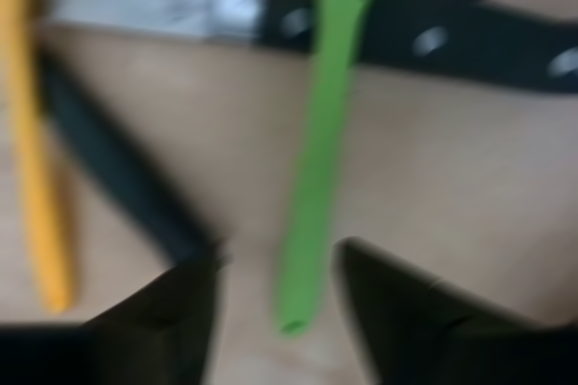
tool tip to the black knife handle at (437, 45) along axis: 0.01 m
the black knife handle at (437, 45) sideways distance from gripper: right 0.04 m
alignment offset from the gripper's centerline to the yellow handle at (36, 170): left 0.09 m and up 0.02 m
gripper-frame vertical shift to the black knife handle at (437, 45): up 0.06 m
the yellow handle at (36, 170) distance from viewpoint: 0.13 m
